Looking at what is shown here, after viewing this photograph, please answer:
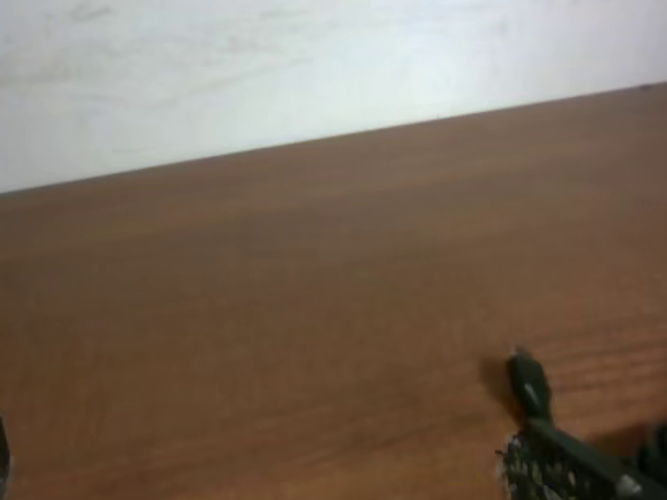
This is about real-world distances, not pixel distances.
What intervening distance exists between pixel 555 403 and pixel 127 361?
0.265 meters

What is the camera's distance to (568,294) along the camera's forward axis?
390mm

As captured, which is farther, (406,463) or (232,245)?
(232,245)

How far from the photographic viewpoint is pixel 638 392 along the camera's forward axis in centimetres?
31.7

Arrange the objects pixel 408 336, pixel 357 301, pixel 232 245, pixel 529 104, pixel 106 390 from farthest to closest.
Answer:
1. pixel 529 104
2. pixel 232 245
3. pixel 357 301
4. pixel 408 336
5. pixel 106 390

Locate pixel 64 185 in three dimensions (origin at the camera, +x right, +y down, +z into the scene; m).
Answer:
(-0.307, -0.073, 0.568)

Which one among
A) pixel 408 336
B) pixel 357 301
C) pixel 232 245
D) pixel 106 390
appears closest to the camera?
pixel 106 390

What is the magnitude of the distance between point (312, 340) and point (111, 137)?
0.367 meters

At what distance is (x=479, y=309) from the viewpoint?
37.9cm

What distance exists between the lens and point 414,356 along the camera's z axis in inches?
13.48

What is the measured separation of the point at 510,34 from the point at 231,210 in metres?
0.396

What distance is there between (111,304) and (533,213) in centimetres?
36.3

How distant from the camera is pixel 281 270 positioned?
0.423 metres

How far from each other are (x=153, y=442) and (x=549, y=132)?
21.24 inches

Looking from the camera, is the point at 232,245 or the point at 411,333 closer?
the point at 411,333

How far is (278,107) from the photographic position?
60.8 centimetres

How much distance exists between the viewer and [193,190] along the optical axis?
54.3 cm

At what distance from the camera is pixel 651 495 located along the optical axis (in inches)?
2.85

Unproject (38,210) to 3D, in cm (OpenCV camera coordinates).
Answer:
(-31.2, -4.2, 52.3)

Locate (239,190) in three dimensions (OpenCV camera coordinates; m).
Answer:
(-0.098, -0.061, 0.539)

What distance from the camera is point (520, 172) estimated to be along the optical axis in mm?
547

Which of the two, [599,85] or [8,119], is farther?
[599,85]

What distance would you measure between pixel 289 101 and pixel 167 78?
139mm
